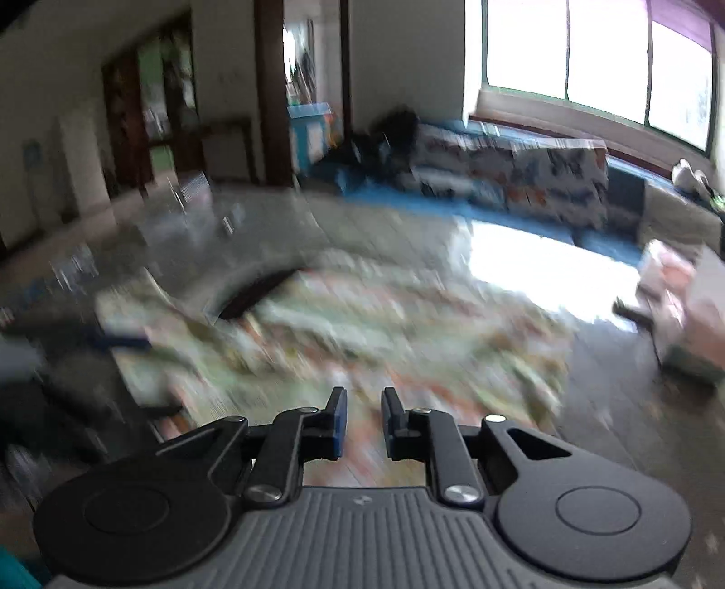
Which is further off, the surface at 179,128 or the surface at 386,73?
The surface at 179,128
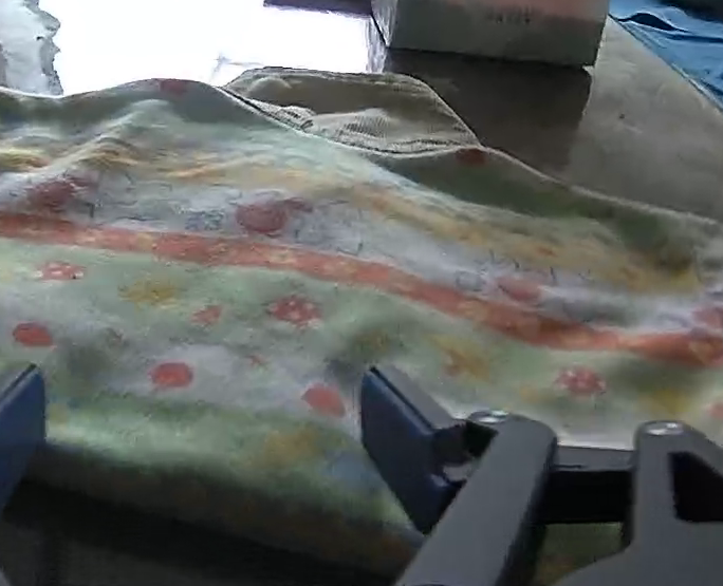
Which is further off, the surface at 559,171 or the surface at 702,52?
The surface at 702,52
